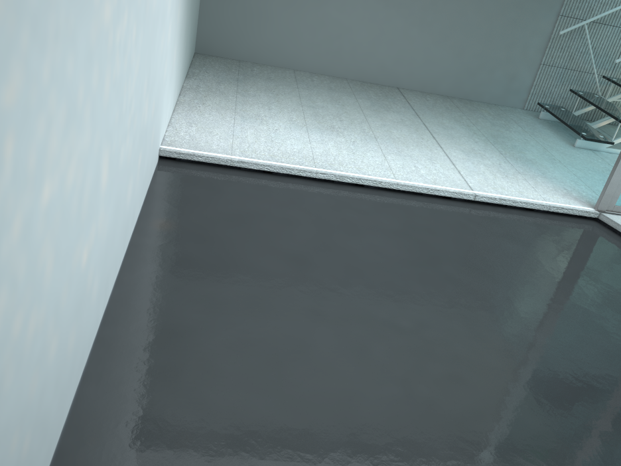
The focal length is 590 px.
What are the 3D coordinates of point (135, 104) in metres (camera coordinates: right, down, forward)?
(-0.58, -0.43, 1.95)

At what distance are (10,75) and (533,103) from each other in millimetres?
4975

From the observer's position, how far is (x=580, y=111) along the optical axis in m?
4.92

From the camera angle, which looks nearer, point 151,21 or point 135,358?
point 135,358

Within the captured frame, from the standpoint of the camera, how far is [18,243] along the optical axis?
0.94m

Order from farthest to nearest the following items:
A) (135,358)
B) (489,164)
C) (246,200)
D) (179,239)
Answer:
(489,164), (246,200), (179,239), (135,358)

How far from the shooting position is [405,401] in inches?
71.4

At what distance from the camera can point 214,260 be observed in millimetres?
2271

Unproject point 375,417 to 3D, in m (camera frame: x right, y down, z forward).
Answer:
(0.19, 0.54, 1.73)

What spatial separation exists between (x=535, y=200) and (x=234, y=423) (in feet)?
7.64

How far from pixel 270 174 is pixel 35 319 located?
2021mm

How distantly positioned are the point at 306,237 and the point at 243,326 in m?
0.69

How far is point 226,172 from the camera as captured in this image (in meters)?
2.97

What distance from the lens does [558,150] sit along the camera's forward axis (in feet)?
13.9

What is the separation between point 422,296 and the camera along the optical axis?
2336 mm

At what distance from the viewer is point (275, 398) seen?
1.72m

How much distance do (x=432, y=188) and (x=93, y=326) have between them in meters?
1.99

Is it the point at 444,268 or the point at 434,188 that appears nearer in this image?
the point at 444,268

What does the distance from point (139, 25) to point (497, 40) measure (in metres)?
3.74

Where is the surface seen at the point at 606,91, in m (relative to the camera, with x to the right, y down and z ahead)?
(2.58, -1.23, 5.09)

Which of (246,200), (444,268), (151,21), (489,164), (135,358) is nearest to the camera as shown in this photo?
(135,358)

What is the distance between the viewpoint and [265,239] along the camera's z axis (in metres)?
2.48

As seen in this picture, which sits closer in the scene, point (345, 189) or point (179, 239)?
point (179, 239)
